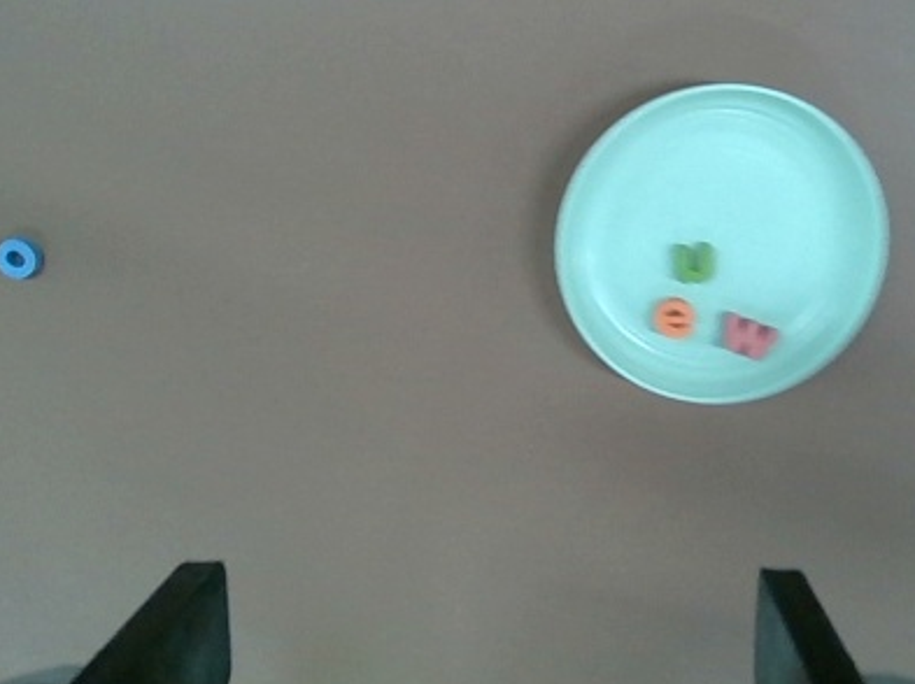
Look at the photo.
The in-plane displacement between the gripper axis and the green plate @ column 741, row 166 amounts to 124mm to the right and 73mm up.
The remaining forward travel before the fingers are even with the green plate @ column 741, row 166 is 391mm.
